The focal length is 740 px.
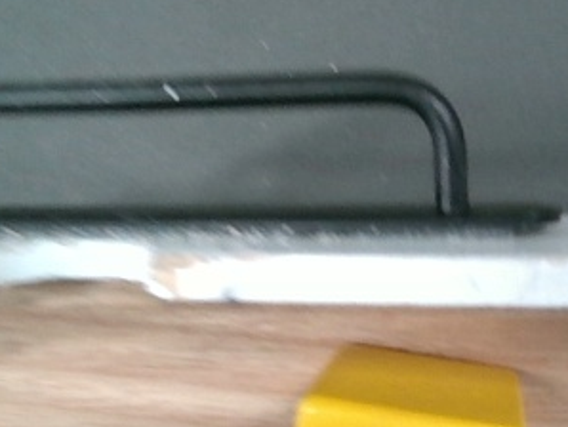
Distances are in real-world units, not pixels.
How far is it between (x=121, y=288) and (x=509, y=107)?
192 millimetres

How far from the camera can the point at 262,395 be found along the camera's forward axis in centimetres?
20.5

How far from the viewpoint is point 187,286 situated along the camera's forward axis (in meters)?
0.14

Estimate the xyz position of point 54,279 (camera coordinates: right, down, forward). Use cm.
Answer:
(-4.7, 1.4, 15.9)

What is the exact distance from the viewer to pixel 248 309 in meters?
0.20

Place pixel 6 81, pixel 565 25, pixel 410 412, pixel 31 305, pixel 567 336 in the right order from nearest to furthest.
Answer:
pixel 410 412, pixel 567 336, pixel 31 305, pixel 565 25, pixel 6 81

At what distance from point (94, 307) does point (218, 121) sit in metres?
0.13

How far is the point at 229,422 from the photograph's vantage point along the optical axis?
0.21 metres

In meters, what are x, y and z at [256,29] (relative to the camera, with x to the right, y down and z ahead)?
(-0.010, -0.076, 0.314)

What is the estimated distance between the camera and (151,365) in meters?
0.21

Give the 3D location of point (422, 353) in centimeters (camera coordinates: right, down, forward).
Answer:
(3.7, 3.8, 19.4)

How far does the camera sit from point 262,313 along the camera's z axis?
203mm

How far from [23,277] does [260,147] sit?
0.565 ft

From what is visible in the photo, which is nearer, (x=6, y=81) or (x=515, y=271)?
(x=515, y=271)

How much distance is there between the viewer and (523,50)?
11.41 inches

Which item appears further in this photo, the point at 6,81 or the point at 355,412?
the point at 6,81

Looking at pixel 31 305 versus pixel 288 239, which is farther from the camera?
pixel 31 305

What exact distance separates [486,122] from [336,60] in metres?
0.07

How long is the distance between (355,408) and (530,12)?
0.20 meters

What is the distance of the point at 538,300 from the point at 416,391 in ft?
0.18

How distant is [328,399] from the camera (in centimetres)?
15.5

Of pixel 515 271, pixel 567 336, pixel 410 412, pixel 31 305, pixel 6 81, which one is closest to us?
pixel 515 271

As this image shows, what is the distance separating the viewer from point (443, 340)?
0.627 feet
